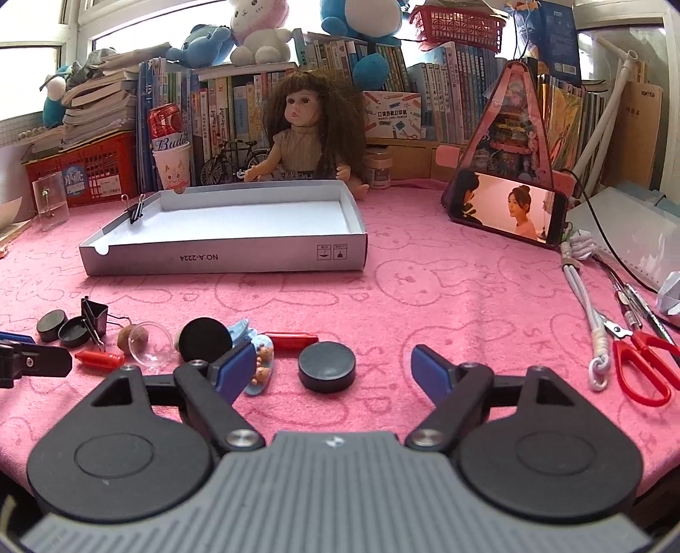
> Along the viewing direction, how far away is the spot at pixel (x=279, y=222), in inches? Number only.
15.7
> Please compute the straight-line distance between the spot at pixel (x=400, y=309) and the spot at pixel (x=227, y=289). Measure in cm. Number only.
14.3
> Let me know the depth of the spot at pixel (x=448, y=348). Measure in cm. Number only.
19.9
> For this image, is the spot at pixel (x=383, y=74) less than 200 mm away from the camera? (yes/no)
No
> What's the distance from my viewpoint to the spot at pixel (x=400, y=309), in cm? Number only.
23.9
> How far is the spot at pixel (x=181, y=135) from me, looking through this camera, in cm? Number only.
51.5
